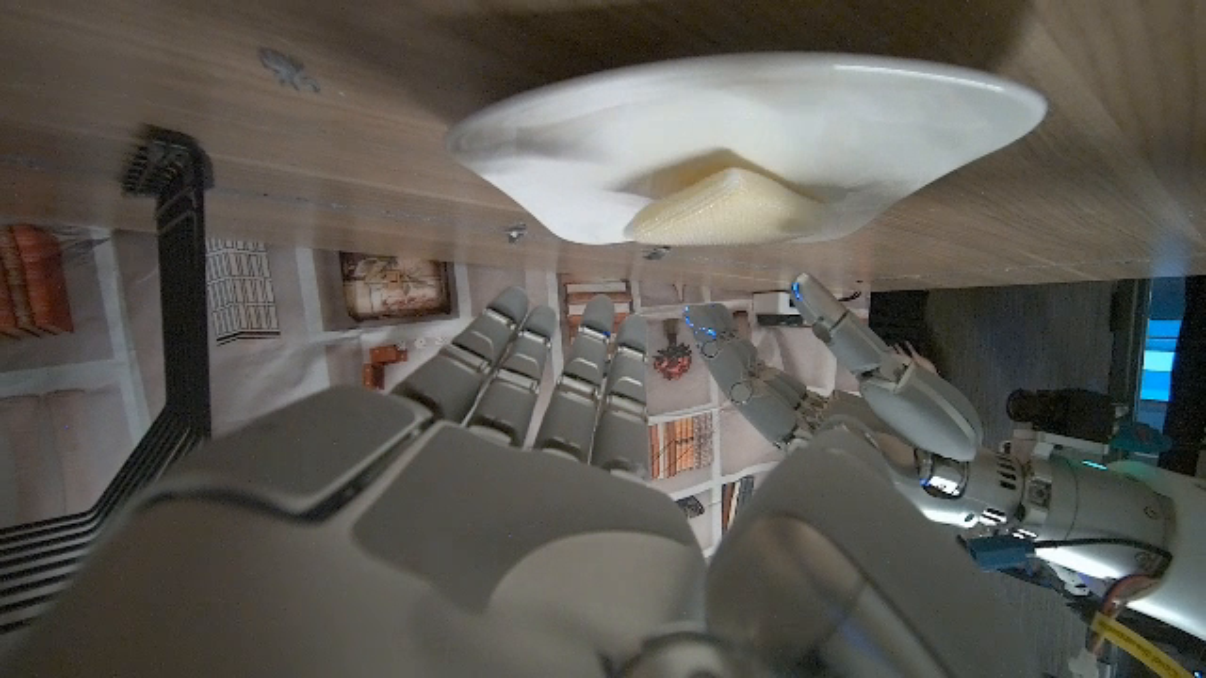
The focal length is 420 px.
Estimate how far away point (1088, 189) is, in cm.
25.2
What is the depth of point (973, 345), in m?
1.721
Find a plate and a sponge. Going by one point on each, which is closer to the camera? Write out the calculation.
Plate: pixel (754, 102), depth ≈ 13.7 cm
Sponge: pixel (726, 204), depth ≈ 20.8 cm
Comparison: 13.7 < 20.8
Closer: plate
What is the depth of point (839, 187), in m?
0.206
